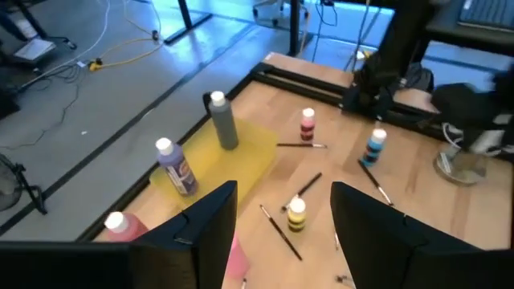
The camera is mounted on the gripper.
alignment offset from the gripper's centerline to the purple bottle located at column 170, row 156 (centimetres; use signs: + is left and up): 18.2, -13.3
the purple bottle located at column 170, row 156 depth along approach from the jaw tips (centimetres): 36.6
